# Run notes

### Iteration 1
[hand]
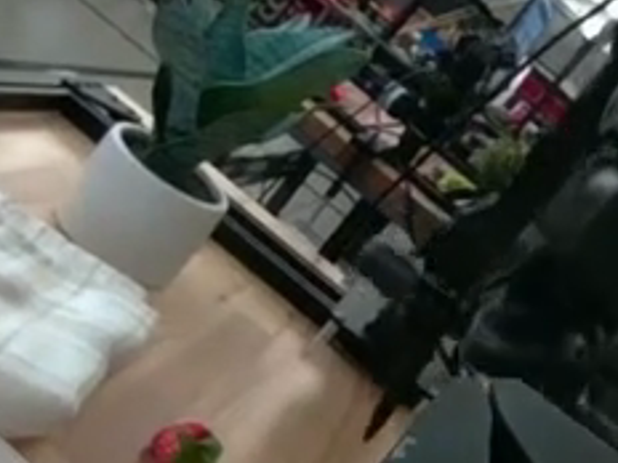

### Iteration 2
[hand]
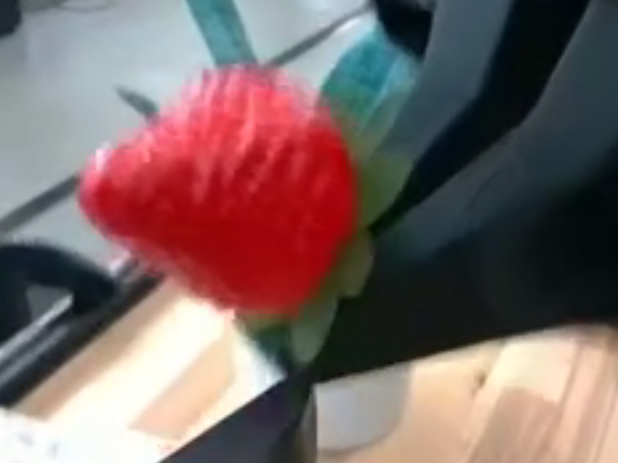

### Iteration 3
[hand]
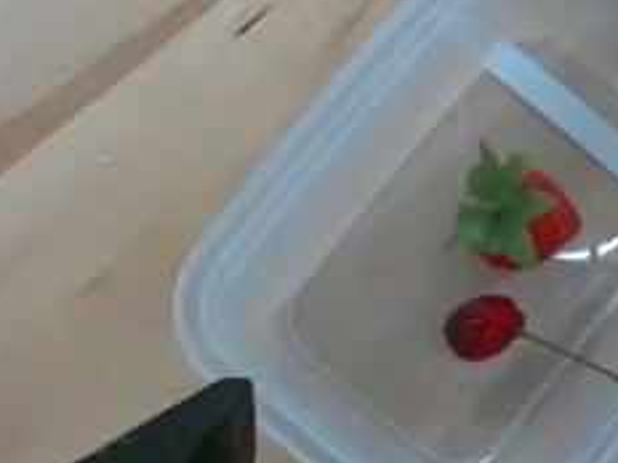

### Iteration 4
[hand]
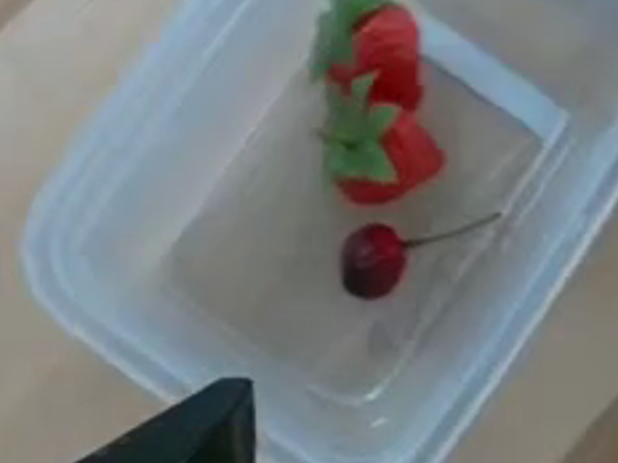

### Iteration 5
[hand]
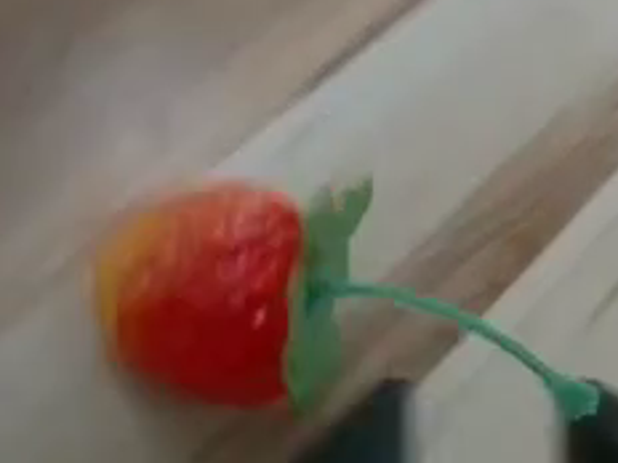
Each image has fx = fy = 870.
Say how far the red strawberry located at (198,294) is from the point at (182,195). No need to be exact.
Just about 2 centimetres.
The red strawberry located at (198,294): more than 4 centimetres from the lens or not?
Yes
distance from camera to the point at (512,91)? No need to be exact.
About 13 centimetres from the camera.
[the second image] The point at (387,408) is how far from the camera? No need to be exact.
I'd say 47 centimetres.
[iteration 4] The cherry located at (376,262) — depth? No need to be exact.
Roughly 26 centimetres from the viewpoint.
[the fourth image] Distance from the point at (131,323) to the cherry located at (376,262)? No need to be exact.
8 centimetres
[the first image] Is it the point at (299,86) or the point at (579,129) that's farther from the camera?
The point at (579,129) is the more distant one.
